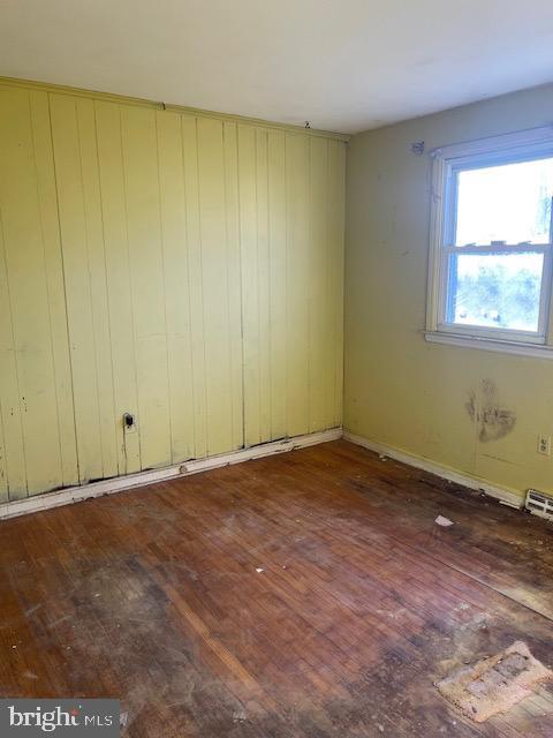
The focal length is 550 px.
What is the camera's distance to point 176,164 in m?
3.47

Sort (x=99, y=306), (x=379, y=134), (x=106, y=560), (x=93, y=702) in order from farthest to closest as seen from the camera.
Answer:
(x=379, y=134) > (x=99, y=306) > (x=106, y=560) > (x=93, y=702)

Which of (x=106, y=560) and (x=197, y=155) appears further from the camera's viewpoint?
(x=197, y=155)

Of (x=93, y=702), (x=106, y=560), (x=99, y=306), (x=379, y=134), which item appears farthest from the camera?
(x=379, y=134)

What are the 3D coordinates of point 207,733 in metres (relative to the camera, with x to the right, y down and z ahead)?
(-0.22, 1.16, 1.74)

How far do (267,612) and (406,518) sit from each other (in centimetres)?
118

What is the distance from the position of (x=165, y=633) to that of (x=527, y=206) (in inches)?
115

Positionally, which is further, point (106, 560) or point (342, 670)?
point (106, 560)

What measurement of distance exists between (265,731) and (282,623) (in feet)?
1.76

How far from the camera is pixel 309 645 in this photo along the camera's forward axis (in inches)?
84.3

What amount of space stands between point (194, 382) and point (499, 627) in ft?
7.72

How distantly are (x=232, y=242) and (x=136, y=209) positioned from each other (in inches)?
27.8

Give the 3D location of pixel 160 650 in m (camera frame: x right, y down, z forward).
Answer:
(-0.45, 1.09, 2.10)

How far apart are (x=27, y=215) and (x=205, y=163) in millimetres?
1184

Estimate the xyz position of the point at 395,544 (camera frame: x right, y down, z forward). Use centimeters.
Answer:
(63, 93, 289)

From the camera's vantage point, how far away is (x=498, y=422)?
3422 mm

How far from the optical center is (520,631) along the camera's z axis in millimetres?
2207

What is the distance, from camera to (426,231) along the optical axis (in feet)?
12.2

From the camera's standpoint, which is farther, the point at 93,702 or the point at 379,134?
the point at 379,134

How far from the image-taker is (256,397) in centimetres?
410

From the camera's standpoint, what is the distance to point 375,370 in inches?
168

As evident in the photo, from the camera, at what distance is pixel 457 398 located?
3652 mm

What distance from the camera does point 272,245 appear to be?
4.00m
